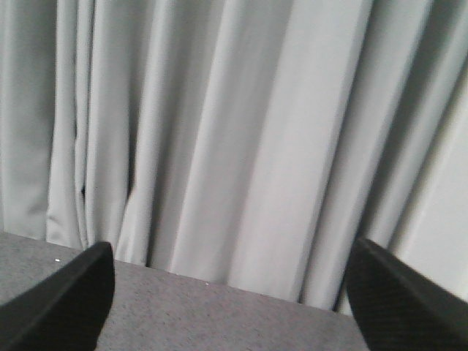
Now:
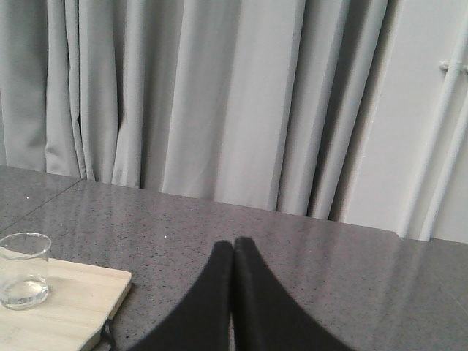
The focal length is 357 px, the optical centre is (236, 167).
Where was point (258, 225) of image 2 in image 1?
[278, 331]
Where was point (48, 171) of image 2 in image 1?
[48, 240]
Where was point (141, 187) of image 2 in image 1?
[147, 265]
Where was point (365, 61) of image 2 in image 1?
[417, 147]
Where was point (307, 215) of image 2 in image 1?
[335, 309]
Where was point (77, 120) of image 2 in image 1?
[81, 190]
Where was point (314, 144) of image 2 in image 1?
[349, 233]
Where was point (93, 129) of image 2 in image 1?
[98, 200]
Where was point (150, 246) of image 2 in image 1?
out of view
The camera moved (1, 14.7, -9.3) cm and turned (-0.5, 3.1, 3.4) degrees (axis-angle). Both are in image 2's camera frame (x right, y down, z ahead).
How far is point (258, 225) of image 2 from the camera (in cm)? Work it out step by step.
Same point in image 1: (278, 331)
Lens distortion: small
Without the rotation = (278, 331) rotated by (0.5, -3.1, -3.4) degrees = (268, 324)
Shift in y = 324 − 225 = 99 px
Pixels from centre = 324 − 167 = 157 px
Depth = (focal length × move down − pixels from centre × move ahead) ÷ shift = (357 × 14.7 − 157 × (-9.3)) ÷ 99 = (5247.9 − (-1460.1)) ÷ 99 = 6708 ÷ 99 = 67.8 cm
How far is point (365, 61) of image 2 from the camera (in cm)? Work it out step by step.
Same point in image 1: (417, 147)
Lens distortion: small
Without the rotation = (417, 147) rotated by (0.5, -3.1, -3.4) degrees = (392, 135)
Shift in y = 135 − 61 = 74 px
Pixels from centre = 135 − 167 = -32 px
Depth = (focal length × move down − pixels from centre × move ahead) ÷ shift = (357 × 14.7 − (-32) × (-9.3)) ÷ 74 = (5247.9 − 297.6) ÷ 74 = 4950.3 ÷ 74 = 66.9 cm
